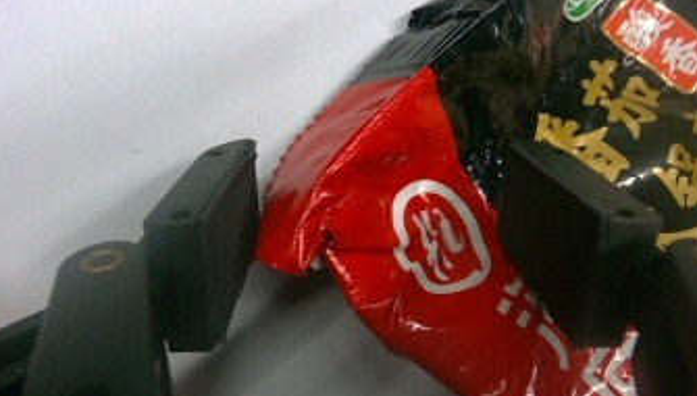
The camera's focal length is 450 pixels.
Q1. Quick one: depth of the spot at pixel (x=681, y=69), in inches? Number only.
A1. 5.0

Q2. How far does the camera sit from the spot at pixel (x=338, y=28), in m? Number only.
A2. 0.131

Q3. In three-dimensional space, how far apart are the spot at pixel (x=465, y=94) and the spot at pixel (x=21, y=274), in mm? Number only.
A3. 101

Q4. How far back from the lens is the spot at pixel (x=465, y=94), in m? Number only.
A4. 0.102

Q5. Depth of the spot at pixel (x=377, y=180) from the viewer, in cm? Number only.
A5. 8.8

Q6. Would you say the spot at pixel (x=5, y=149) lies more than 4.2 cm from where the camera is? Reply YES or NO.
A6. YES

